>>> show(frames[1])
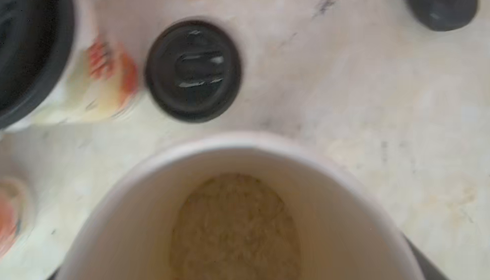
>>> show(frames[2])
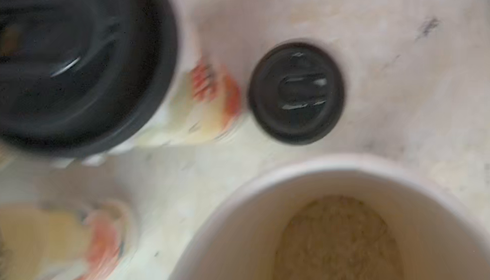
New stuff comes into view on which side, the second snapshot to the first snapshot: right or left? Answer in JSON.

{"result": "right"}

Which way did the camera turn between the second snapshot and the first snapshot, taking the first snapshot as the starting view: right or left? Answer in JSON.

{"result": "left"}

